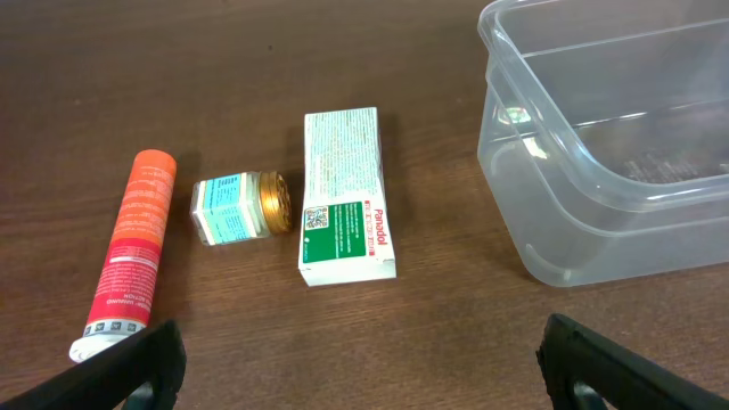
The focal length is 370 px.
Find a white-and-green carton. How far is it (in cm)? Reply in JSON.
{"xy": [345, 254], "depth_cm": 19.7}
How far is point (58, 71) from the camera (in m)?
0.379
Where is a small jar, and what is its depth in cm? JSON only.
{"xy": [242, 201], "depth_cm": 21.2}
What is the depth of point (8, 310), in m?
0.226
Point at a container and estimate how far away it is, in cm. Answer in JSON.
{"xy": [604, 144], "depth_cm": 25.6}
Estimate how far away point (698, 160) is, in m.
0.241
